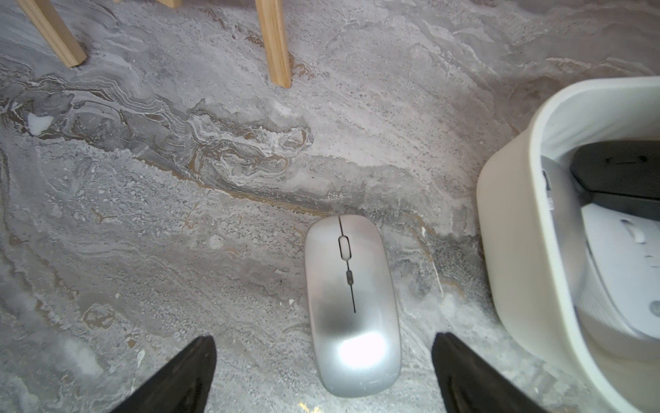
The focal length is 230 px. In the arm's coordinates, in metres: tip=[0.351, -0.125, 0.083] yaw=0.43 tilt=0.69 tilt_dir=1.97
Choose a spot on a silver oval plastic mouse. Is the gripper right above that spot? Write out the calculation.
Silver oval plastic mouse: at (356, 337)
Spot straight below the gripper: (322, 316)
Error right in the picture ~ 0.020 m
Error up in the picture ~ -0.010 m
Picture right, in the arm's axes = (cos(yaw), sin(yaw)) = (cos(0.43), sin(0.43)) = (0.909, 0.417)
Picture up, in the arm's axes = (-sin(yaw), cos(yaw)) = (-0.417, 0.909)
Move = error right * picture right + error up * picture up = 0.020 * (0.909, 0.417) + (-0.010) * (-0.417, 0.909) = (0.022, -0.001) m
Goal = tip + move = (0.351, -0.125) + (0.022, -0.001) = (0.373, -0.126) m
Distance to move = sqrt(0.022**2 + (-0.001)**2) = 0.022 m
Lined up (within 0.02 m)? 0.022 >= 0.02, so no
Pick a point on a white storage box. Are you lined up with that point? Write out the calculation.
White storage box: at (537, 300)
Spot straight below the gripper: (322, 316)
Error right in the picture ~ 0.109 m
Error up in the picture ~ 0.012 m
Picture right, in the arm's axes = (cos(yaw), sin(yaw)) = (cos(0.43), sin(0.43)) = (0.909, 0.417)
Picture up, in the arm's axes = (-sin(yaw), cos(yaw)) = (-0.417, 0.909)
Move = error right * picture right + error up * picture up = 0.109 * (0.909, 0.417) + 0.012 * (-0.417, 0.909) = (0.094, 0.056) m
Goal = tip + move = (0.351, -0.125) + (0.094, 0.056) = (0.445, -0.069) m
Distance to move = sqrt(0.094**2 + 0.056**2) = 0.109 m
Lined up (within 0.02 m)? 0.109 >= 0.02, so no
